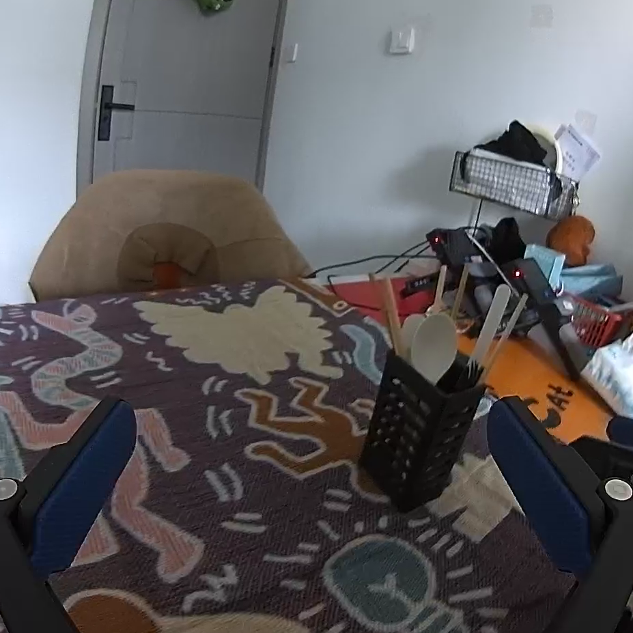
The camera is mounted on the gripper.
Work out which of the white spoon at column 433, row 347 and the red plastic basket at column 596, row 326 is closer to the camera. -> the white spoon
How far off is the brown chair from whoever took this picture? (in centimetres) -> 79.3 cm
